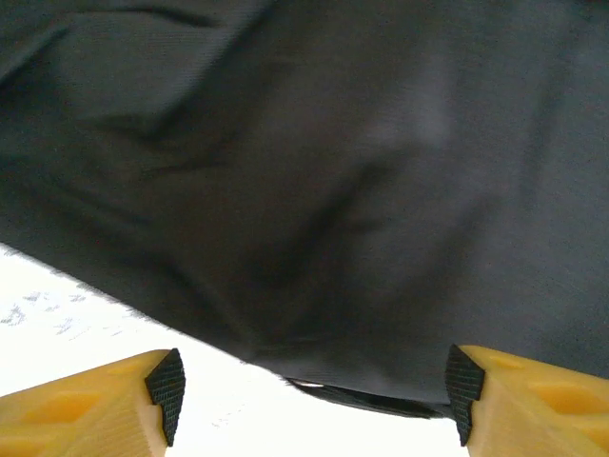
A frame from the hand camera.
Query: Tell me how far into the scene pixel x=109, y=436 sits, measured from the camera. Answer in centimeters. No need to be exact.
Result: That's 6 centimeters.
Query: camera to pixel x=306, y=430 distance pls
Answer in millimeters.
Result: 261 millimeters.
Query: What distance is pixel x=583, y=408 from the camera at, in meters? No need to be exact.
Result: About 0.07 meters from the camera.
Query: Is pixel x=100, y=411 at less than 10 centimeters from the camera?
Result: Yep
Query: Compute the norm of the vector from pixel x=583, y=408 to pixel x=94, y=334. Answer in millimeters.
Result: Just about 263 millimeters.
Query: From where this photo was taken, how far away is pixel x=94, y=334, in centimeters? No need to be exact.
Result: The depth is 24 centimeters.
